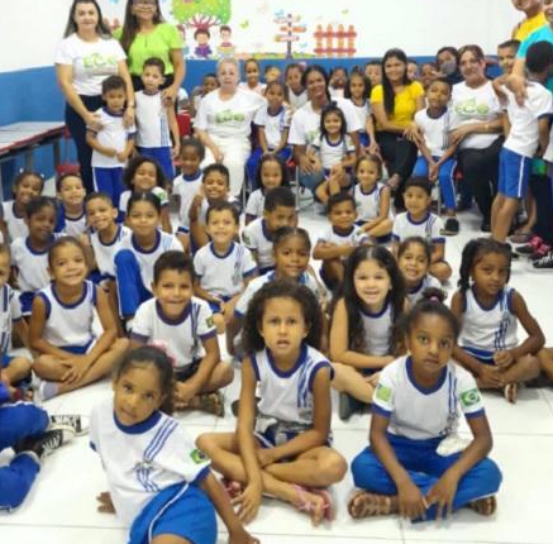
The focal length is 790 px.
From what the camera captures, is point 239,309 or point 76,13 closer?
point 239,309

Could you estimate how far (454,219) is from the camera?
5.35 m

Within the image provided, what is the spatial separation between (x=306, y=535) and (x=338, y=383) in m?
0.71

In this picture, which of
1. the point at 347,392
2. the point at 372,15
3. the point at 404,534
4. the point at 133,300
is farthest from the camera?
the point at 372,15

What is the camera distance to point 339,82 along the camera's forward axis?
6.81 m

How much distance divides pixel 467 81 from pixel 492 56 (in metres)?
3.26

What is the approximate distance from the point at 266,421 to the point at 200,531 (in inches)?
22.5

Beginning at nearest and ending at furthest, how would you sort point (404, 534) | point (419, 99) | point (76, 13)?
point (404, 534) < point (76, 13) < point (419, 99)

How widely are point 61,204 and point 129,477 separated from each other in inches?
88.9

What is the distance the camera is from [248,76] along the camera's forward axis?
260 inches

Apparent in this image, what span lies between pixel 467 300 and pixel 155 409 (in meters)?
1.41

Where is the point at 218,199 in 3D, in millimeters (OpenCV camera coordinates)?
(-293, -366, 3966)

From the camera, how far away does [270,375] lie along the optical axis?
226 cm

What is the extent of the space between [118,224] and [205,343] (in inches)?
58.8

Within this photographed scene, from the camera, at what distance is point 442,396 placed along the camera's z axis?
214 cm

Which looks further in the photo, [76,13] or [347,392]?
[76,13]

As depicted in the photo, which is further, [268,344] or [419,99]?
[419,99]

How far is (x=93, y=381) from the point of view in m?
2.96

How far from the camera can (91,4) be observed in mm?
4663

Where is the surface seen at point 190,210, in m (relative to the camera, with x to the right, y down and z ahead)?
(-0.45, -0.32, 4.15)

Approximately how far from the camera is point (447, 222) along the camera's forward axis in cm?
534

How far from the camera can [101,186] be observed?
4.82m

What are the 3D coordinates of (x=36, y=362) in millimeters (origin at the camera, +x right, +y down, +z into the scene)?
(-884, 332, 2906)
